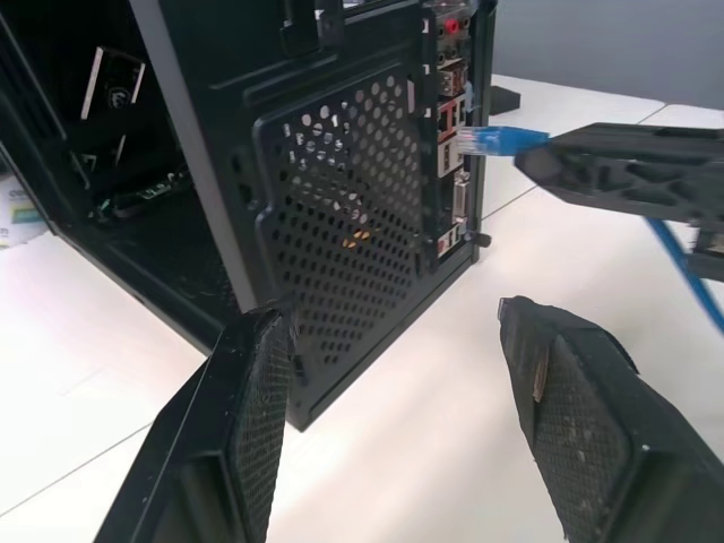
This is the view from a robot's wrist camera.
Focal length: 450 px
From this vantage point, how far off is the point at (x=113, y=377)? Approximately 0.298m
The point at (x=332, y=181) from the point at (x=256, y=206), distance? Approximately 0.039m
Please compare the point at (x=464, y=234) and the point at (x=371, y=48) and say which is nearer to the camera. The point at (x=371, y=48)
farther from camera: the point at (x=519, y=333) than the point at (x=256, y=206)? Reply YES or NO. NO
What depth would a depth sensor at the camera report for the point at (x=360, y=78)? Approximately 0.183m
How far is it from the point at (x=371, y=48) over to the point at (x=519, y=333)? Approximately 0.141m
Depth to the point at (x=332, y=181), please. Approximately 0.193m
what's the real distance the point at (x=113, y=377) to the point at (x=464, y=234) Approximately 0.260m
